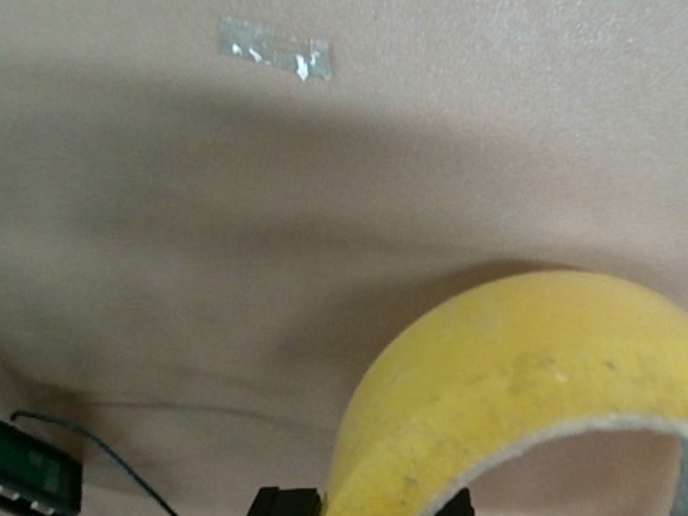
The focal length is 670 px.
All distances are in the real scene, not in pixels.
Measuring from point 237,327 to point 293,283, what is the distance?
0.069 feet

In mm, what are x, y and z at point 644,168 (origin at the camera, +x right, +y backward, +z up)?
(79, -171, 24)

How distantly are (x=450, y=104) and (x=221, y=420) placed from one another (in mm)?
111

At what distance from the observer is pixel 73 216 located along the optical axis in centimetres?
18.5

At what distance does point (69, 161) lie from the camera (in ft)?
0.594

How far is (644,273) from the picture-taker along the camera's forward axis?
0.177 m

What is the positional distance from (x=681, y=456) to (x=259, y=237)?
0.138 m

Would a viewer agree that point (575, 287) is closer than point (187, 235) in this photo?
Yes

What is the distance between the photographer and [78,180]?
18.2 cm

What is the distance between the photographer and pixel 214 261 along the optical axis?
18.6 centimetres

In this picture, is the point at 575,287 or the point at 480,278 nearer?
the point at 575,287

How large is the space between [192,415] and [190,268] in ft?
0.148

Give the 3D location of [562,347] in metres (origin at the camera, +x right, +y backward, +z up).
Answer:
(0.037, -0.109, -0.015)

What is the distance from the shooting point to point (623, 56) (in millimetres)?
164

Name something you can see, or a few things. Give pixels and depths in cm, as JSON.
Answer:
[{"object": "tape", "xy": [569, 346], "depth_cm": 11.0}]

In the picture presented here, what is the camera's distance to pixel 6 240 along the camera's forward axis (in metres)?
0.188

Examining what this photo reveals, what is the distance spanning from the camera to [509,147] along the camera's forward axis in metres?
0.172

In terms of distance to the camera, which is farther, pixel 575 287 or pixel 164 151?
pixel 164 151
